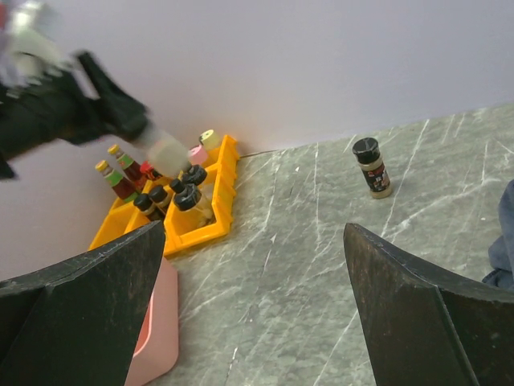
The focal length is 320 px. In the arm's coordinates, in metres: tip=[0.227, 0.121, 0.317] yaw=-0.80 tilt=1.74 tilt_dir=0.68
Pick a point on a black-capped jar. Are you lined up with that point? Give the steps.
Black-capped jar: at (366, 150)
Going straight down, the gripper lands: below the picture
Error right in the picture: about 0.072 m
Error up in the picture: about 0.317 m
Picture right, in the arm's axes = (cos(yaw), sin(yaw)) = (cos(-0.80), sin(-0.80)) = (0.697, -0.717)
Picture up, in the arm's axes = (-sin(yaw), cos(yaw)) = (0.717, 0.697)
Move = error right * picture right + error up * picture up = 0.072 * (0.697, -0.717) + 0.317 * (0.717, 0.697) = (0.277, 0.169) m
New position = tip + move = (0.227, 0.121) + (0.277, 0.169) = (0.504, 0.290) m
Distance to move = sqrt(0.277^2 + 0.169^2) = 0.324 m
Lined up (within 0.02 m)? 0.324 >= 0.02, so no
